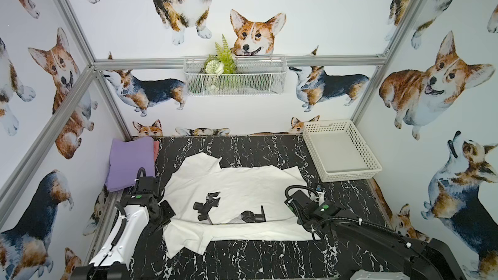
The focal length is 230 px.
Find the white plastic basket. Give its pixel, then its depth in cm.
(339, 152), 112.5 cm
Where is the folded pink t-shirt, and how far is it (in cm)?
(156, 143), 118.3 cm
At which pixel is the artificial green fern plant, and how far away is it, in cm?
(219, 71), 82.9 cm
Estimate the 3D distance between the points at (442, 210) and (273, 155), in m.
0.651
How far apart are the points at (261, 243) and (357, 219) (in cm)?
43.0
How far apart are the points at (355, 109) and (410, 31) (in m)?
0.384
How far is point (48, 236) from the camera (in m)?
0.699
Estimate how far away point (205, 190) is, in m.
1.030
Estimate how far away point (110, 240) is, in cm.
48.0
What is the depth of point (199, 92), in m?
0.915
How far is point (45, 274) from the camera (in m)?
0.683
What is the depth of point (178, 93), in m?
1.078
